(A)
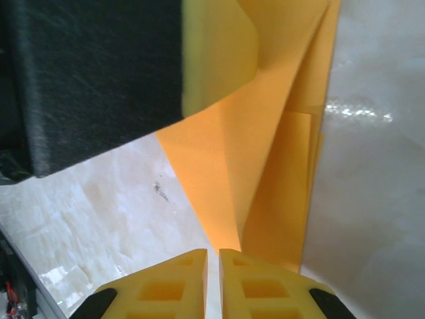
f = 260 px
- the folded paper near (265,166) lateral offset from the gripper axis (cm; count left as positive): -2.0
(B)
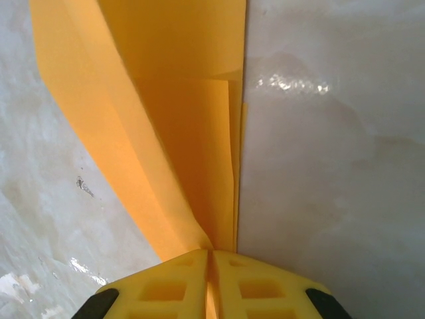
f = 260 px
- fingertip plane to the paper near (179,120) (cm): 0.8
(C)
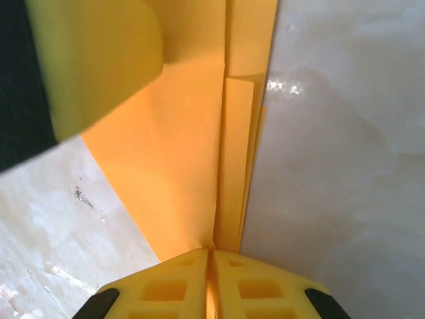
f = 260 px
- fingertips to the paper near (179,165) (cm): 3.7
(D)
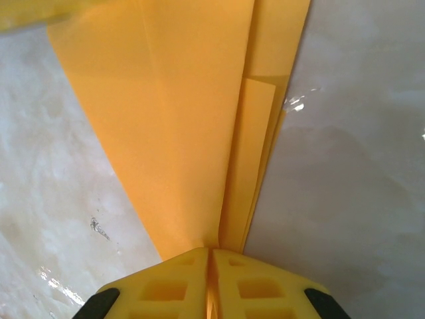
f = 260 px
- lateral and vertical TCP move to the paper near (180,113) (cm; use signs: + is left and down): (1.1, -5.1)
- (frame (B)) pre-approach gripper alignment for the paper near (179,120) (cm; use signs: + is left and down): (1.1, -5.0)
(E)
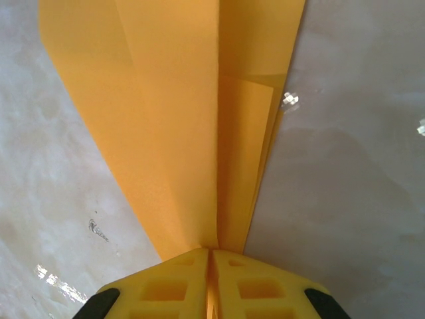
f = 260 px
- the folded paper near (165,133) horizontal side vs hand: left
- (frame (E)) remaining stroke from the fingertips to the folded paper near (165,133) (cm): 1.0
